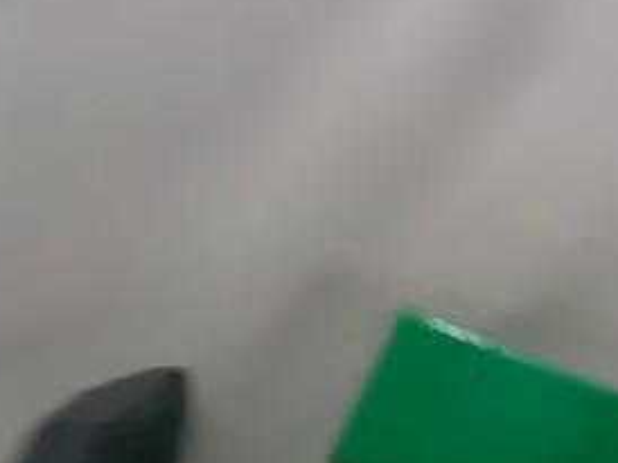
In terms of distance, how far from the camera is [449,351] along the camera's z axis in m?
0.088

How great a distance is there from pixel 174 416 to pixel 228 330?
20 mm

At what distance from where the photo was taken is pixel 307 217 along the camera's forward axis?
0.114 meters

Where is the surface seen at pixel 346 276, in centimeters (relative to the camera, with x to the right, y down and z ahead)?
(0.5, 0.6, 11.0)

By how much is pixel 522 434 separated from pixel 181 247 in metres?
0.051

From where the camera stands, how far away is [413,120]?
0.400 ft

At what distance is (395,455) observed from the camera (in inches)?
3.27

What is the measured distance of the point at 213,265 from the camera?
0.112m

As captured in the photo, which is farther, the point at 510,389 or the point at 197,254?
the point at 197,254

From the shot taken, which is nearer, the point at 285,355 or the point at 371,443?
the point at 371,443

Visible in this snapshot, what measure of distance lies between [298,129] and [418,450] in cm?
5.3

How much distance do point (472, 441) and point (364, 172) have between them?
0.147 ft

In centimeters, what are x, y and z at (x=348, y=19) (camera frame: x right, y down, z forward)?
(0.6, -3.1, 13.5)

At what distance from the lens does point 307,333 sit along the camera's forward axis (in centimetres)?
10.5

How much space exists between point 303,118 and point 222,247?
0.023m

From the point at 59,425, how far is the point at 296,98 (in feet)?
0.207

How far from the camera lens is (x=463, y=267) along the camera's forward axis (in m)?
0.109

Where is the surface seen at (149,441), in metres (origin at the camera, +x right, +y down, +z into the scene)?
(-0.014, 0.019, 0.078)

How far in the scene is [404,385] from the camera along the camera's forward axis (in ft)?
0.285

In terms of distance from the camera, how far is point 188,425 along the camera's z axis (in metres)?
0.099
